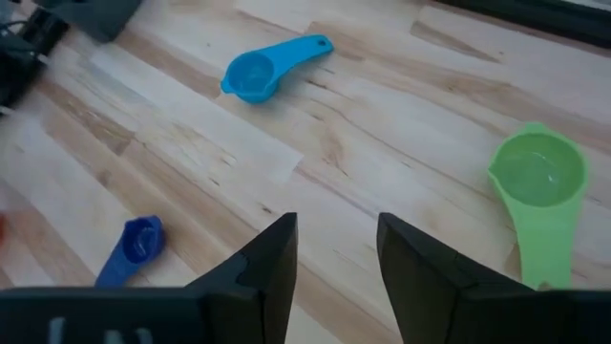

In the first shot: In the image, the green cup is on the right.
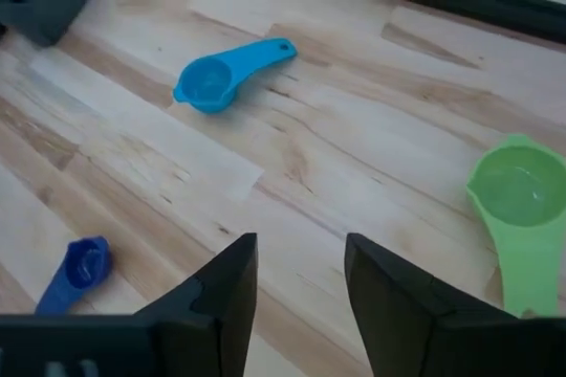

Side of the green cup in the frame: right.
